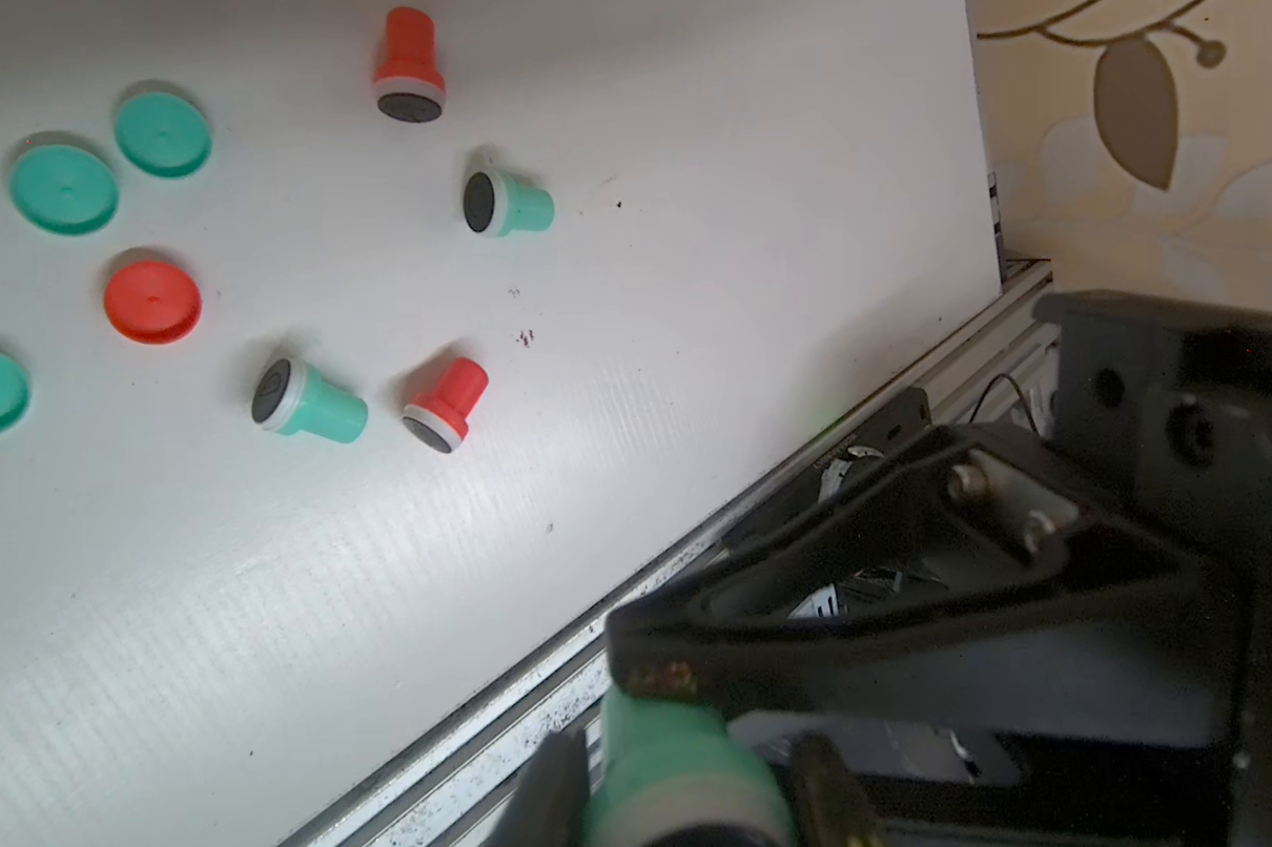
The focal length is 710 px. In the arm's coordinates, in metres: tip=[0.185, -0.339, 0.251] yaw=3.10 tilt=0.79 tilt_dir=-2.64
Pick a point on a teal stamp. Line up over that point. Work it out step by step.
Teal stamp: at (672, 789)
Where the gripper would land: (295, 467)
Gap right in the image ≈ -0.013 m, after correcting for the viewing angle (in raw pixels, the point is right of the landing spot)
Gap up in the image ≈ 0.010 m, after correcting for the viewing angle (in raw pixels, the point is below the landing spot)
Image right, in the arm's axes = (cos(yaw), sin(yaw)) = (cos(3.10), sin(3.10)) = (-0.999, 0.042)
Image up, in the arm's axes = (-sin(yaw), cos(yaw)) = (-0.042, -0.999)
Move = gap right * image right + gap up * image up = -0.013 * (-0.999, 0.042) + 0.010 * (-0.042, -0.999) = (0.013, -0.011) m
Target = tip + move = (0.185, -0.339) + (0.013, -0.011) = (0.198, -0.350) m
Length of the move = sqrt(0.013^2 + (-0.011)^2) = 0.017 m
Already lined up (within 0.02 m)? 0.017 < 0.02, so yes
